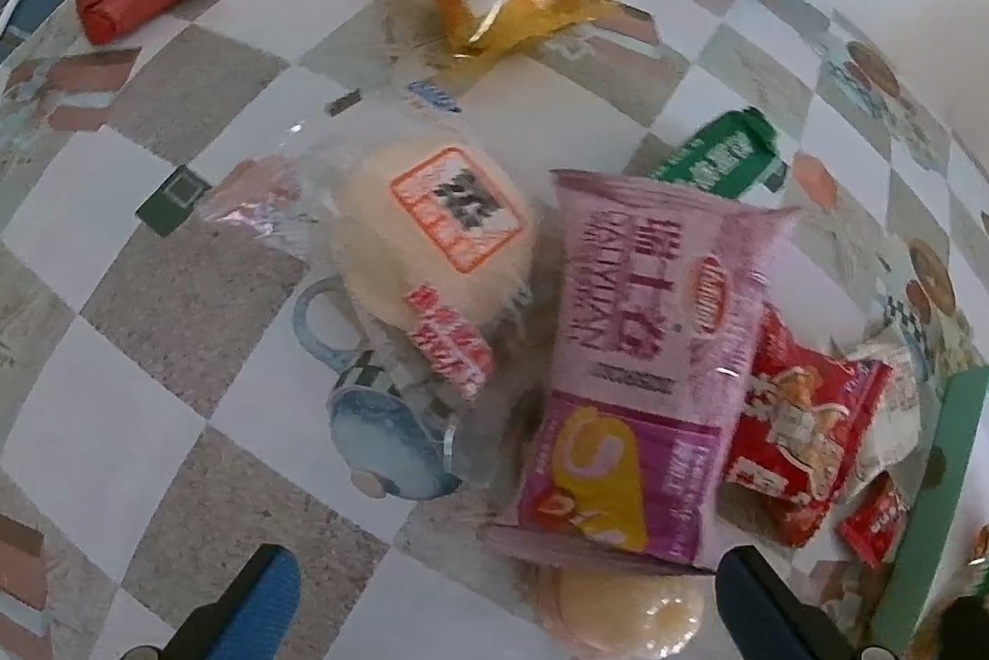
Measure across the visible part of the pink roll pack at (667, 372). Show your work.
True size ≈ 4.6 cm
Opposite edges: (553, 347), (747, 390)
Size in the image = √((747 − 553)² + (390 − 347)²) = 199 px
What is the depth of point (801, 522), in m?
0.154
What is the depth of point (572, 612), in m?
0.133
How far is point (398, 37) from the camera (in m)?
0.172
